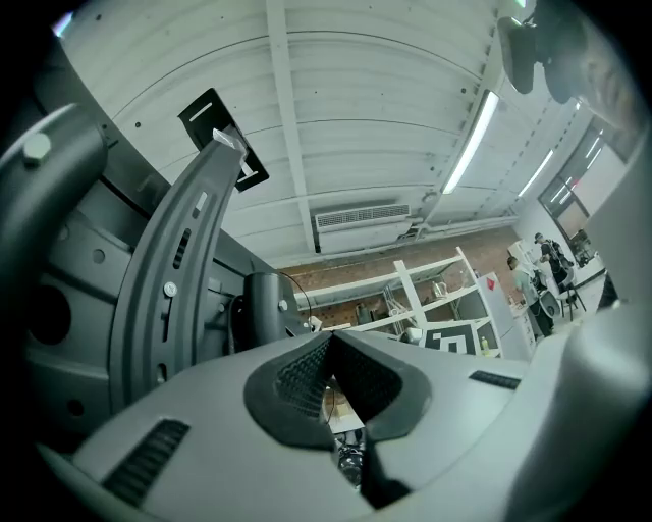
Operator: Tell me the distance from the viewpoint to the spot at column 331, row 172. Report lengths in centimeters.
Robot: 146.6 centimeters
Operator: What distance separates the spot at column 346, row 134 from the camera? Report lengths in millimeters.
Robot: 1141 millimeters
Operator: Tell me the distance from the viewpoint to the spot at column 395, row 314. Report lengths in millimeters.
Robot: 1391 millimeters
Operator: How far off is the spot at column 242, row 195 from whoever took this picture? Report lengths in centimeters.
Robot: 145.3 centimeters
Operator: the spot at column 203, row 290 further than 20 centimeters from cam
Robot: Nope
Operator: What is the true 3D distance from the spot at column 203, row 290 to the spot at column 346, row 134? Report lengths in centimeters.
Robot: 155.2 centimeters
